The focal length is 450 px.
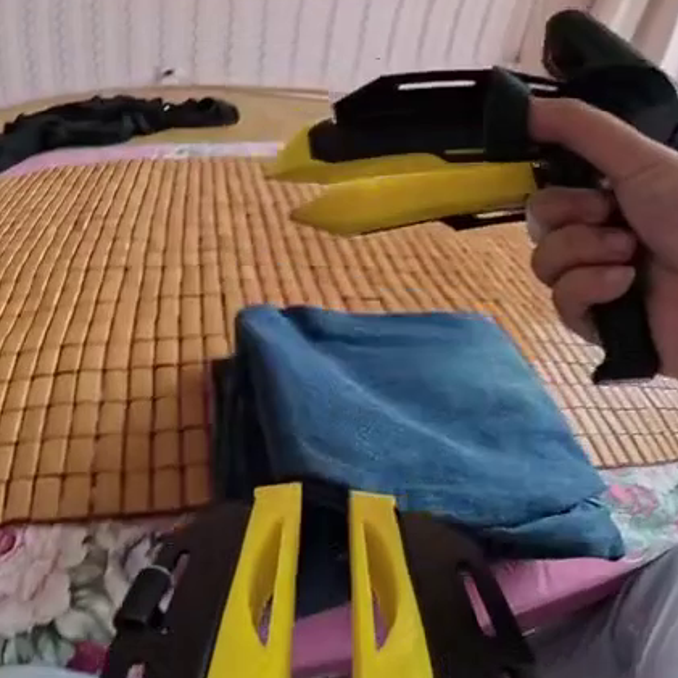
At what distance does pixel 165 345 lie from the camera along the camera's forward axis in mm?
461

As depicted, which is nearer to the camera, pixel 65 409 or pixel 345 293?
pixel 65 409

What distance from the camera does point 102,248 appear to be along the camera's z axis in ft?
2.009

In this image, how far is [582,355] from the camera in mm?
597

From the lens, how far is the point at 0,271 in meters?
0.555

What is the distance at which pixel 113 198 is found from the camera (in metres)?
0.765

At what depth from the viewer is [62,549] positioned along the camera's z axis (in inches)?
10.84

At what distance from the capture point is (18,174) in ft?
2.910

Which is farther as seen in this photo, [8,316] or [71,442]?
[8,316]

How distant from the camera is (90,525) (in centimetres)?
29.5

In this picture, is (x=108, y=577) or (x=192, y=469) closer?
(x=108, y=577)

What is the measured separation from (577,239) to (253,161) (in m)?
0.928

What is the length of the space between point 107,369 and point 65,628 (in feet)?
0.830

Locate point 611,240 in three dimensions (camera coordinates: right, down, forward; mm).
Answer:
(109, -47, 171)

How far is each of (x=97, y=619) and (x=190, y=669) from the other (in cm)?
27.7

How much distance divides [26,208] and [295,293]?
0.572m

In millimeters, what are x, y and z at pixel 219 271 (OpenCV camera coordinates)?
(-155, -94, 602)

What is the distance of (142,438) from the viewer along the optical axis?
1.197 ft

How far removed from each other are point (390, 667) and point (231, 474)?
280 millimetres

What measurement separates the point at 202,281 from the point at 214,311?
0.250 ft

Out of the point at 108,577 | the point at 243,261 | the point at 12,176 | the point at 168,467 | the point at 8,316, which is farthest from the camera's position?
the point at 12,176

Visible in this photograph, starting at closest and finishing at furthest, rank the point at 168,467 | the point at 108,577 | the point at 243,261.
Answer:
the point at 108,577 → the point at 168,467 → the point at 243,261

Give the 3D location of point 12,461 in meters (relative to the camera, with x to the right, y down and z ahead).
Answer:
(-0.286, 0.086, 0.325)
